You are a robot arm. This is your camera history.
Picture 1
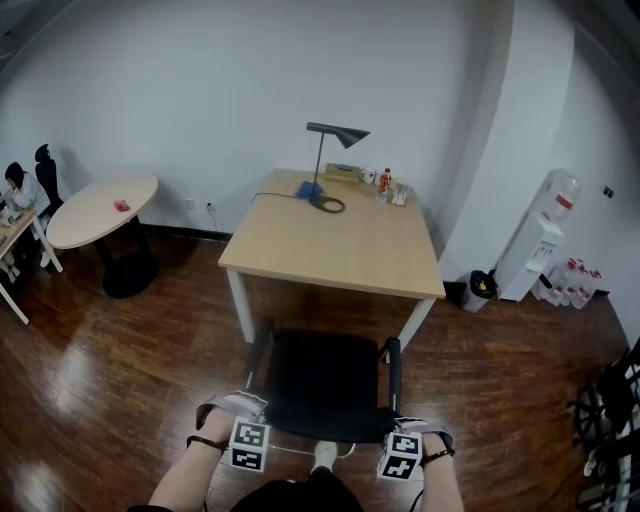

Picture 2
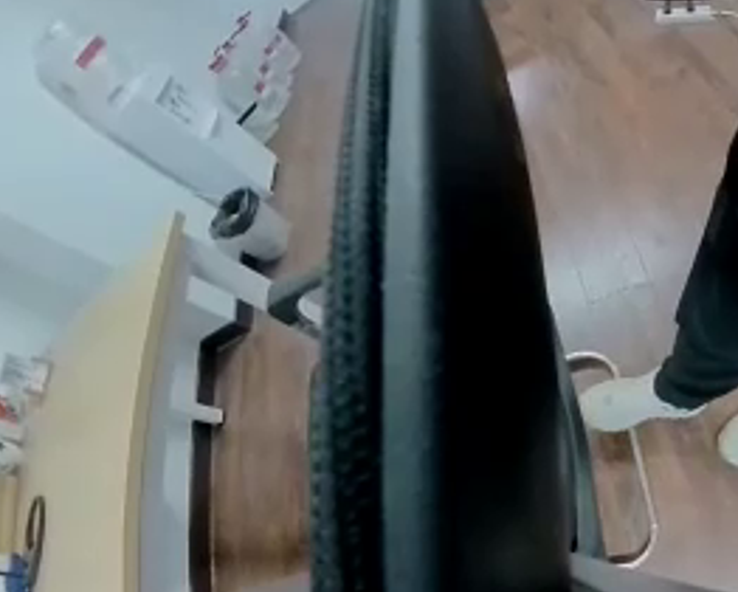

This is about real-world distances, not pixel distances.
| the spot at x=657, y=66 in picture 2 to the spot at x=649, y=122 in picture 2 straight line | 27.8 cm |
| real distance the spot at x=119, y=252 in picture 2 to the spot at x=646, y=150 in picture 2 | 183.9 cm |
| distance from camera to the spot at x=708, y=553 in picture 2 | 58.7 cm |
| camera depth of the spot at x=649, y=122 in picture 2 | 107.4 cm |
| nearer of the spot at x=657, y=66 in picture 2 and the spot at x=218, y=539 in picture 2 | the spot at x=657, y=66 in picture 2 |
